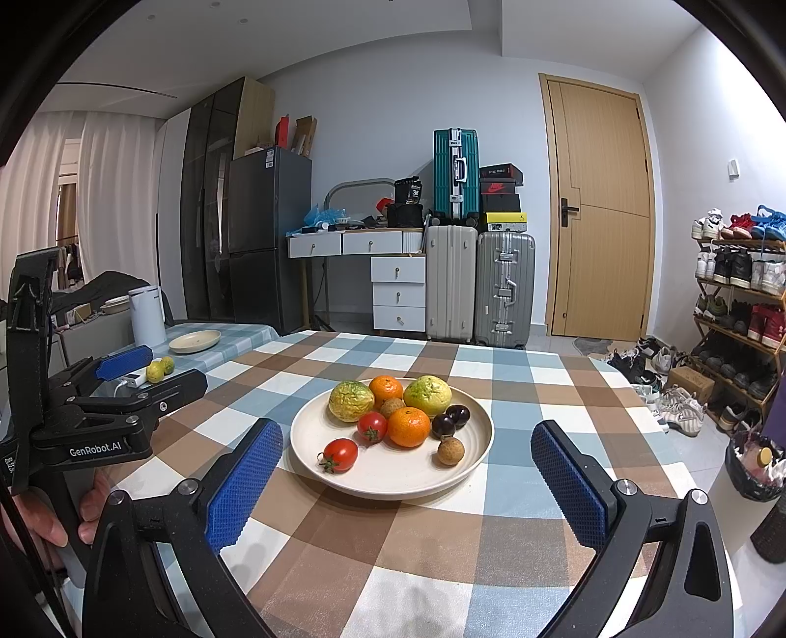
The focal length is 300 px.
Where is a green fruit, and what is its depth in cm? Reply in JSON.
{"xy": [350, 402], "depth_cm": 30.4}
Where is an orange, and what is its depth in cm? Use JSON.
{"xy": [407, 426], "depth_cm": 27.2}
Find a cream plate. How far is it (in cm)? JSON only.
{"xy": [195, 342], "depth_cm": 81.0}
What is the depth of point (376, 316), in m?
1.941
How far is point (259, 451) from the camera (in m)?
0.088
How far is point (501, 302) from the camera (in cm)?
170.1
